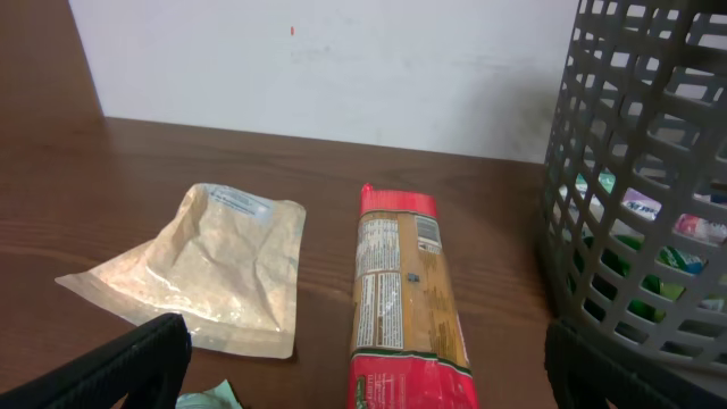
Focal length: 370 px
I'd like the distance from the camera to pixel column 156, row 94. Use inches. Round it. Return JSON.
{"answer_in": 25}
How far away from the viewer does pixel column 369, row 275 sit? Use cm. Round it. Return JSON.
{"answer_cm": 31}
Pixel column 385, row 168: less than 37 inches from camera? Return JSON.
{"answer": true}
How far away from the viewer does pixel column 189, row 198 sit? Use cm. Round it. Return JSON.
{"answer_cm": 34}
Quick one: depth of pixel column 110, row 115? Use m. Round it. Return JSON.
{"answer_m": 0.67}
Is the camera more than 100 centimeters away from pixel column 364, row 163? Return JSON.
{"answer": false}
